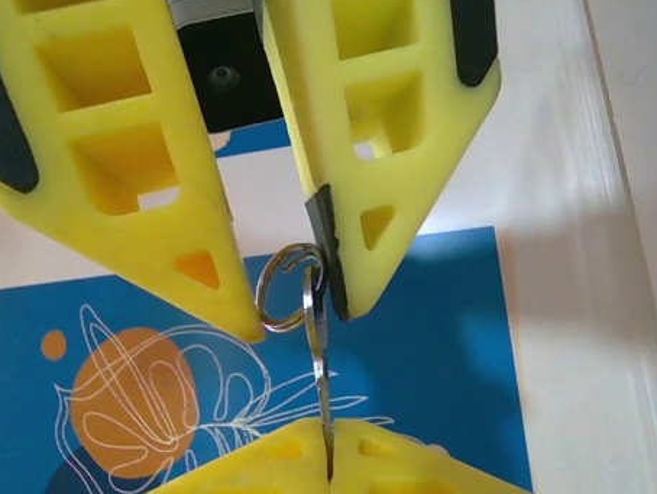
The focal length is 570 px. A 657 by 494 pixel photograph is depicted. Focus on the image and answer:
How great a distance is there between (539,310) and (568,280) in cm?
4.1

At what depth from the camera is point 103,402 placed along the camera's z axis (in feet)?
2.114

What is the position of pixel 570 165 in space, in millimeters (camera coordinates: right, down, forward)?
(248, -83, 581)

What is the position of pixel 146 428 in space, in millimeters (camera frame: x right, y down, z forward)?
(-201, 200, 628)

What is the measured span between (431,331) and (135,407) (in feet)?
1.112

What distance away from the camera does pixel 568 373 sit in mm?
542

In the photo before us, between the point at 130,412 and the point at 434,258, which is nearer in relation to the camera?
the point at 434,258

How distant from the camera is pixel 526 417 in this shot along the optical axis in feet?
1.783

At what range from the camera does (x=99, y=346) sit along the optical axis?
65.9cm

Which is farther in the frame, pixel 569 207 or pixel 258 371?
pixel 258 371

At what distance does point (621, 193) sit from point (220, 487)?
58.4 cm

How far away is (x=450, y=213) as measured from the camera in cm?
60.2

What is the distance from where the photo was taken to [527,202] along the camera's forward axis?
0.585m

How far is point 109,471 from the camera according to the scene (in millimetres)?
626

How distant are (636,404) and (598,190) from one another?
0.207 meters

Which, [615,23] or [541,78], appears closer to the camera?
[615,23]

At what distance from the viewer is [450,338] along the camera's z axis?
1.889ft
